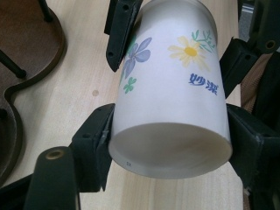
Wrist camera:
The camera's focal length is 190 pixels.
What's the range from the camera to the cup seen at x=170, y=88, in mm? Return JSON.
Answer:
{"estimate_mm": 66}
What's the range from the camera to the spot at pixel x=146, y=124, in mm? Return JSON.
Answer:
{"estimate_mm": 62}
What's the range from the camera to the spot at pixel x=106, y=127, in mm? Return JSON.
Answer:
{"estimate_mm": 75}
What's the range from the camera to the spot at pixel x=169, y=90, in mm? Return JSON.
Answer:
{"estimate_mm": 65}
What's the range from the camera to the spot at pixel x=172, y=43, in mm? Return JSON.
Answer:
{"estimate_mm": 77}
